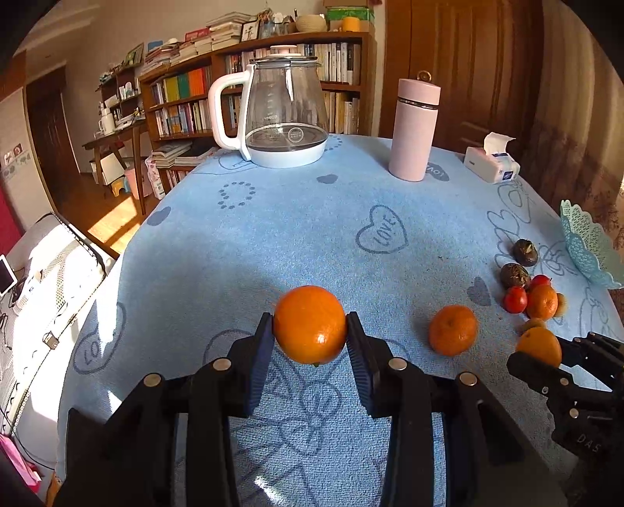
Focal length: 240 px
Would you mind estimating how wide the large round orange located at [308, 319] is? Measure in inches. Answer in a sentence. A gripper closing on the large round orange located at [308, 319] needs an opening of about 1.4 inches.
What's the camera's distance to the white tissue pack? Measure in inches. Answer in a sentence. The range from the camera to the white tissue pack is 14.0 inches.
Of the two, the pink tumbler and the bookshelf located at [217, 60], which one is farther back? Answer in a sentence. In terms of distance to the camera, between the pink tumbler and the bookshelf located at [217, 60] the larger belongs to the bookshelf.
